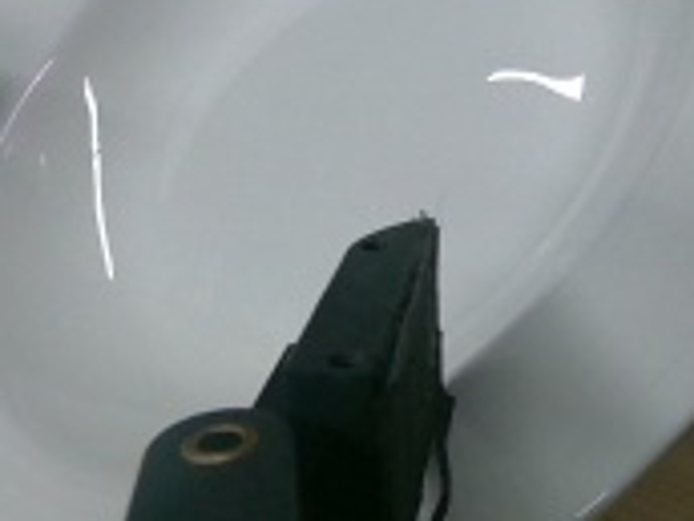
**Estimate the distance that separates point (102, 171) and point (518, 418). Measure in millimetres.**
approximately 139mm

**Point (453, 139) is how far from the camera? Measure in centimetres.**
approximately 16.7cm

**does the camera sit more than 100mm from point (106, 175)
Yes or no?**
yes

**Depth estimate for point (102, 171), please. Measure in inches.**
approximately 8.1in

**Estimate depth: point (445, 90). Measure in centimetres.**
approximately 17.2cm

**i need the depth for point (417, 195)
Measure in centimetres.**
approximately 16.7cm

